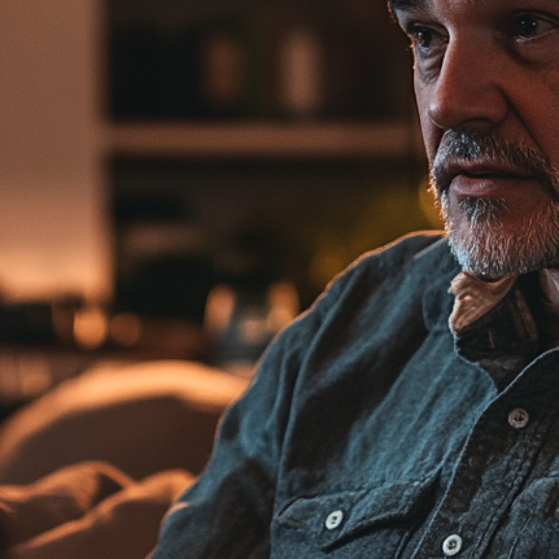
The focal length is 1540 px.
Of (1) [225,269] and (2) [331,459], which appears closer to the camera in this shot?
(2) [331,459]

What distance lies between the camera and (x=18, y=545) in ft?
5.16

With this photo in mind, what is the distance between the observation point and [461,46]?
49.3 inches

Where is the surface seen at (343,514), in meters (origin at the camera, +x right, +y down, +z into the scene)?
(0.05, 0.19, 1.25)

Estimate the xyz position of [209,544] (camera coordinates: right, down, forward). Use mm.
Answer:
(-59, 224, 1314)

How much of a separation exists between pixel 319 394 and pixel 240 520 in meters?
0.13

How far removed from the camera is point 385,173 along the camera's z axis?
437cm

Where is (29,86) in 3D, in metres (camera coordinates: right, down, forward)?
(-0.65, -0.50, 3.96)

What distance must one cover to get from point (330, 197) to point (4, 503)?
288cm

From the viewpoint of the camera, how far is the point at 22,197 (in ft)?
13.1

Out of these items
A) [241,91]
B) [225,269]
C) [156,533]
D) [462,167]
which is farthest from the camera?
[241,91]

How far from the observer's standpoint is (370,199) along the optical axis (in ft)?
11.7

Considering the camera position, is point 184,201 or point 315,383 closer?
point 315,383

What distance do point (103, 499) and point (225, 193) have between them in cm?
276

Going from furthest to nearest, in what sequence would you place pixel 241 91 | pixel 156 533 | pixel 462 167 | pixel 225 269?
pixel 241 91
pixel 225 269
pixel 156 533
pixel 462 167

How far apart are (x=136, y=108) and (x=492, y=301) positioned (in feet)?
9.99

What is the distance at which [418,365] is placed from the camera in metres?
1.32

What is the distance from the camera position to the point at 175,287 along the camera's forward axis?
3.48 m

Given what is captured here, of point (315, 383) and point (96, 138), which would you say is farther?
point (96, 138)

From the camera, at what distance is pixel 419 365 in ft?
4.33

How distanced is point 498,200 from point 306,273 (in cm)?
246

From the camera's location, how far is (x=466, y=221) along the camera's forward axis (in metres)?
1.26

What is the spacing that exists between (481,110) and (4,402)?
2.22 m
